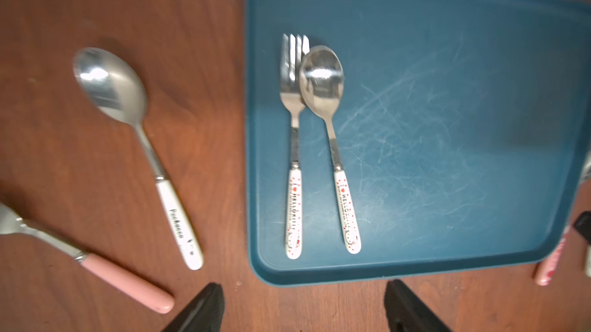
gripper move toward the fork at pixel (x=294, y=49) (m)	0.01 to the left, then 0.08 up, then 0.13 forward
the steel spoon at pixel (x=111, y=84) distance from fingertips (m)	0.17
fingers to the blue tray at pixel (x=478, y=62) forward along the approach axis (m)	0.17
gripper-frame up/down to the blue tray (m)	0.07 up
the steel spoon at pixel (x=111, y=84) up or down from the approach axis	up
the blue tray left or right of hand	right
